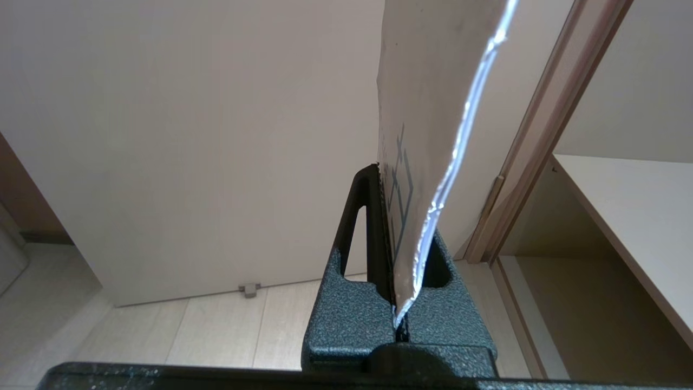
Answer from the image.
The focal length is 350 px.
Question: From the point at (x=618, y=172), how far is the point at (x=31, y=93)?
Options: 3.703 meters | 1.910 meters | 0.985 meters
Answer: 0.985 meters

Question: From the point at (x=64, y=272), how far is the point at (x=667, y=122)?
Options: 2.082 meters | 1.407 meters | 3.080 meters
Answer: 1.407 meters

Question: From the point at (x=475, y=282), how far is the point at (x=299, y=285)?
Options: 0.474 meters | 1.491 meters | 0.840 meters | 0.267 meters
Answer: 0.474 meters

